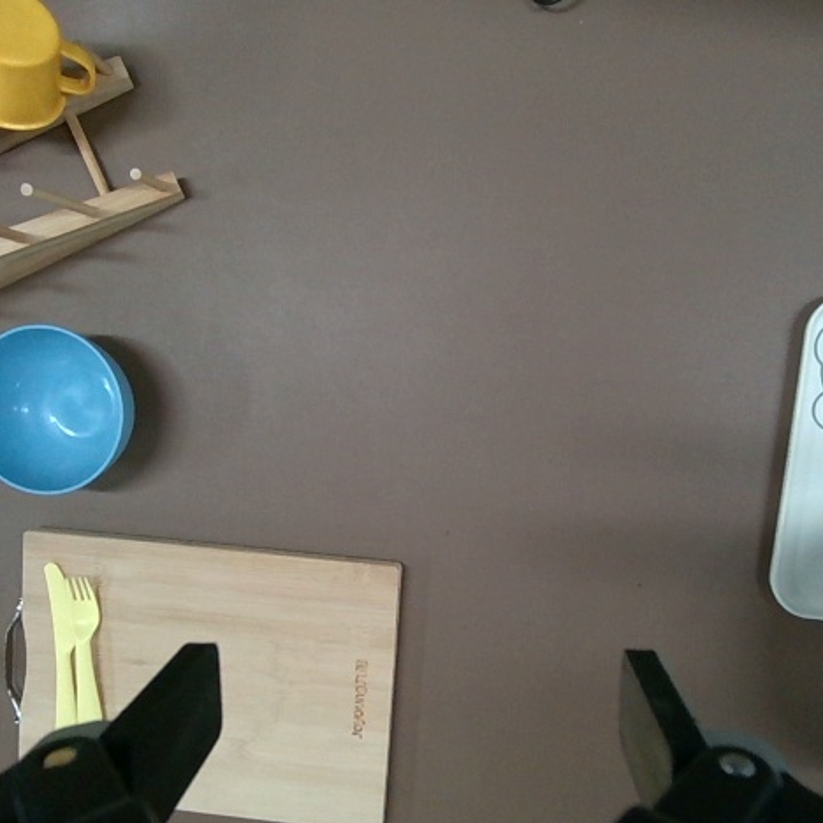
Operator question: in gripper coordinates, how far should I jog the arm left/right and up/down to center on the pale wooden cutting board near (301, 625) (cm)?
Shift 12.9 cm left and 14.0 cm down.
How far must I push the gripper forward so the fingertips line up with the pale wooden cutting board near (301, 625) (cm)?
About 40.4 cm, forward only.
